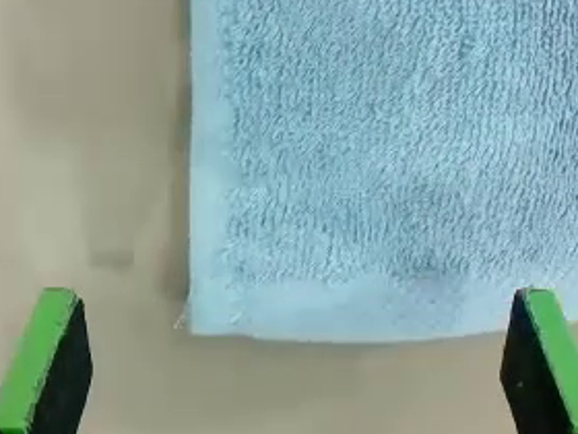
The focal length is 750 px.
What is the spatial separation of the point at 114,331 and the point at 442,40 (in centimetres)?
9.7

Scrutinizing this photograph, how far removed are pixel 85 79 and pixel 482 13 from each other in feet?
0.253

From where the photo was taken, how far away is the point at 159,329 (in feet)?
0.552

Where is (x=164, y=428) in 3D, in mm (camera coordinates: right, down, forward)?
(-31, 54, 184)

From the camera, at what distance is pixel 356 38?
5.38 inches

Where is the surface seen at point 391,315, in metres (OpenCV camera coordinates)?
(0.023, 0.023, 0.169)

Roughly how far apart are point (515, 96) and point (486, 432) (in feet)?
0.310

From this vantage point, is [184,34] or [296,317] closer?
[184,34]

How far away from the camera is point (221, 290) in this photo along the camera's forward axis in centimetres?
16.3

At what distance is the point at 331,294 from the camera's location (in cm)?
16.5

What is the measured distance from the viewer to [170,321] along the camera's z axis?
0.167m

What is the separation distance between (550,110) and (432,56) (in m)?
0.028

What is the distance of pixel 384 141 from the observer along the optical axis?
148 millimetres

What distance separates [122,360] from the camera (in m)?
0.172

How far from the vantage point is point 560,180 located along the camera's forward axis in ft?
0.505

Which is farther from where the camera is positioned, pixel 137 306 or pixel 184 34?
pixel 137 306

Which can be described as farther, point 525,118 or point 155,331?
point 155,331

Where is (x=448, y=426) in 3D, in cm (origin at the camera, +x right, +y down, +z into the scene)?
(4.1, 5.5, 18.8)

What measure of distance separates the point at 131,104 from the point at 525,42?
0.256 feet

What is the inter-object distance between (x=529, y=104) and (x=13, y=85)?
0.338ft

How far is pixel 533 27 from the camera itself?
0.450ft
